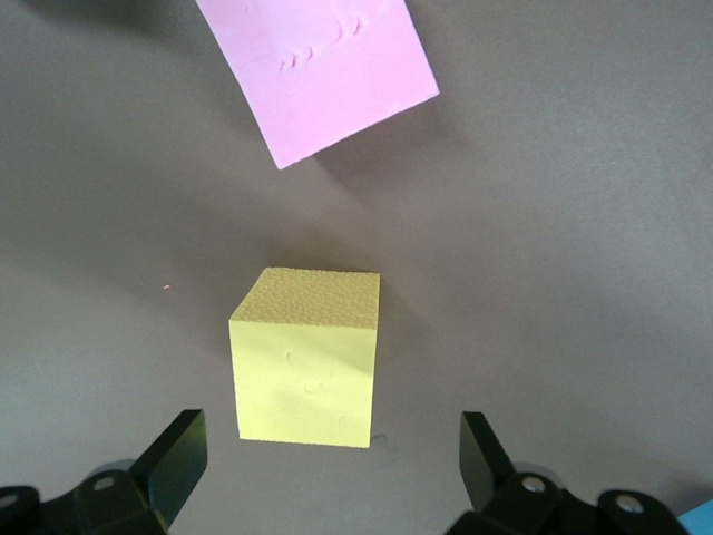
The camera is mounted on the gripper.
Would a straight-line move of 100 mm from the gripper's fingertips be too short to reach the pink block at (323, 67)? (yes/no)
yes
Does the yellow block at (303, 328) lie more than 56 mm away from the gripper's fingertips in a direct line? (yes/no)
no
